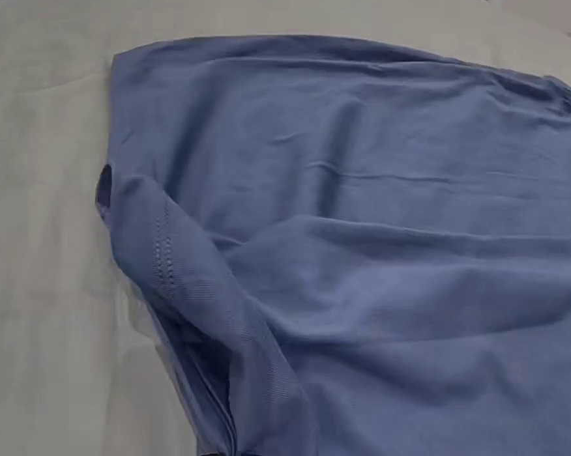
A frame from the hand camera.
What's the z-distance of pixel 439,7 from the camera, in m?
~0.575 meters
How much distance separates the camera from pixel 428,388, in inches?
~6.1 inches
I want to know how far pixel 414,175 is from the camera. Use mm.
~239 millimeters
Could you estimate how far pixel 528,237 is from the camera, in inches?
~8.6 inches
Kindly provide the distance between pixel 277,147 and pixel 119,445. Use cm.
~18.6 centimeters
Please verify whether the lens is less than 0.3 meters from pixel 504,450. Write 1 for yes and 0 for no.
1
